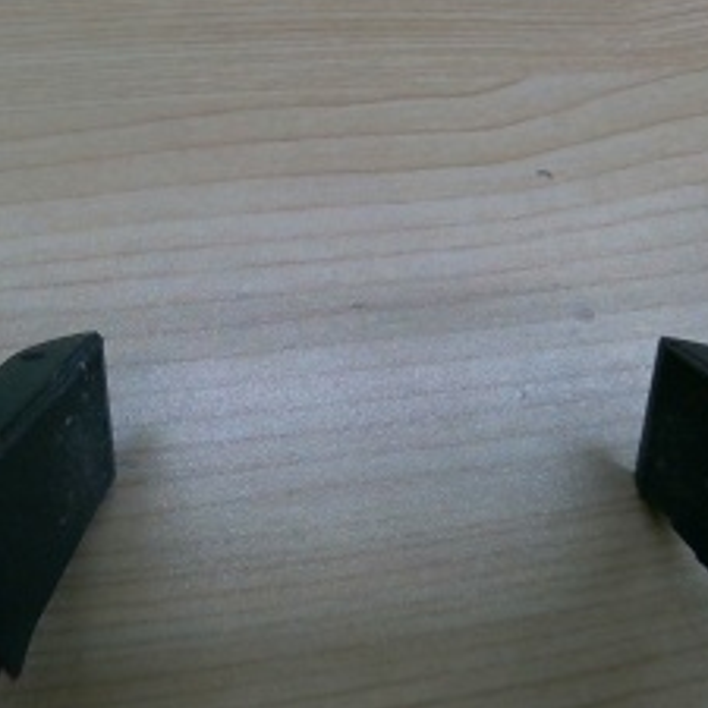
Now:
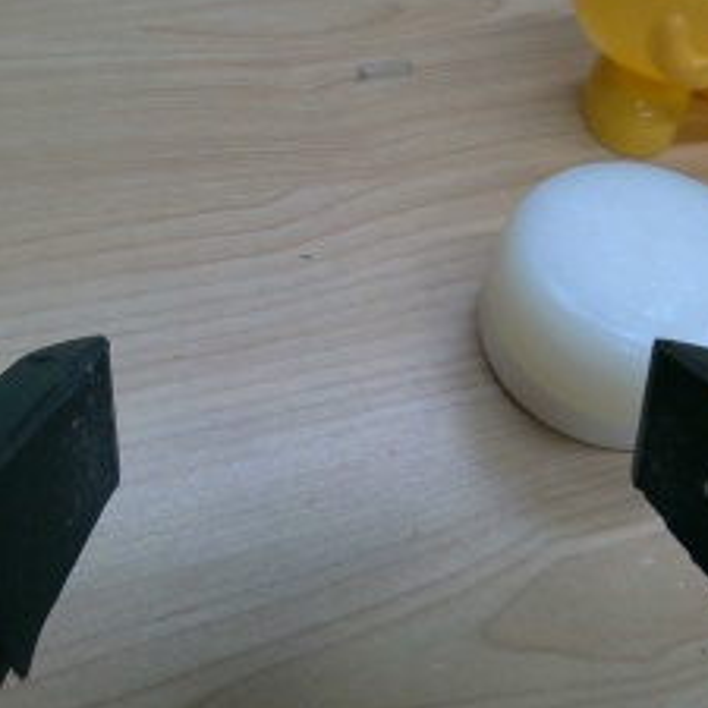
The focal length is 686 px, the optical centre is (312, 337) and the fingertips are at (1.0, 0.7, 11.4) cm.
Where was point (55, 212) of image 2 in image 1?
[190, 83]
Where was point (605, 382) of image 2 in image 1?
out of view
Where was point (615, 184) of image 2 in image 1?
out of view
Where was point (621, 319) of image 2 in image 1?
out of view
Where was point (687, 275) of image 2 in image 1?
out of view
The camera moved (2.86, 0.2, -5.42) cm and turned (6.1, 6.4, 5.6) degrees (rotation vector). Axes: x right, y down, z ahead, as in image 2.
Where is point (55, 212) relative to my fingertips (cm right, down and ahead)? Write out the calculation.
In image 1: (190, 83)
Lens distortion: small
With the camera's turn undone = (190, 83) rotated by (-6.1, -6.4, -5.6) degrees = (94, 174)
Disparity in x = 94 − 55 = 39 px
Pixels from centre = 94 − 312 = -218 px
Depth = (focal length × move right − pixels from centre × move ahead) ÷ disparity = (686 × 2.86 − (-218) × (-5.42)) ÷ 39 = (1961.96 − 1181.56) ÷ 39 = 780.4 ÷ 39 = 20.0 cm
Right of the camera = (x − centre x) × depth ÷ focal length = (55 − 312) × 20.0 ÷ 686 = -7.5 cm
Down from the camera = (y − centre y) × depth ÷ focal length = (212 − 337) × 20.0 ÷ 686 = -3.6 cm
From the fingertips = (right, down, depth) − fingertips = (-7.5, -3.6, 20.0) − (1.0, 0.7, 11.4) = (-8.5, -4.3, 8.6) cm
Between the fingers? no
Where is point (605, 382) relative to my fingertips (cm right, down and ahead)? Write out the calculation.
In image 1: out of view, so can't triangulate
Estimated depth ≈ 13.9 cm
Right of the camera = (x − centre x) × depth ÷ focal length = (605 − 312) × 13.9 ÷ 686 = 5.9 cm
Down from the camera = (y − centre y) × depth ÷ focal length = (382 − 337) × 13.9 ÷ 686 = 0.9 cm
From the fingertips = (right, down, depth) − fingertips = (5.9, 0.9, 13.9) − (1.0, 0.7, 11.4) = (4.9, 0.2, 2.5) cm
Between the fingers? no
